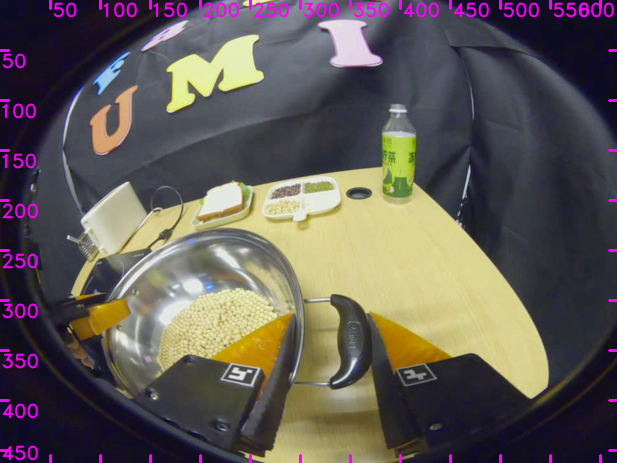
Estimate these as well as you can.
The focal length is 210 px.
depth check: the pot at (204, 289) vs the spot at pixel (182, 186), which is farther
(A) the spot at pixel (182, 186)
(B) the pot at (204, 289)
A
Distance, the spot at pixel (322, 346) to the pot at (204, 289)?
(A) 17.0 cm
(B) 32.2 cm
A
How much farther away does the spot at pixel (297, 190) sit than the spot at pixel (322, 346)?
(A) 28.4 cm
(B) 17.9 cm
A
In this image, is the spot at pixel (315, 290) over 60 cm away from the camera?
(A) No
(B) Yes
A
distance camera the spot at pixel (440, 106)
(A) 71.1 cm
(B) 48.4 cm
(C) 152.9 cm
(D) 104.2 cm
B
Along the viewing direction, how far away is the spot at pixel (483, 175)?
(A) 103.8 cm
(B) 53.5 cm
B
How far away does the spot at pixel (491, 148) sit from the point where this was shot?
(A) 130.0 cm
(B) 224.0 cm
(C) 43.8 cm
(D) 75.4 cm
C
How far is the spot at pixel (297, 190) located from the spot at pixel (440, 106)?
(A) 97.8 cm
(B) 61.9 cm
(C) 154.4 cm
B
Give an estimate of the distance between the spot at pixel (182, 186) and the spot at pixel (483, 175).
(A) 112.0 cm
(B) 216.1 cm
A
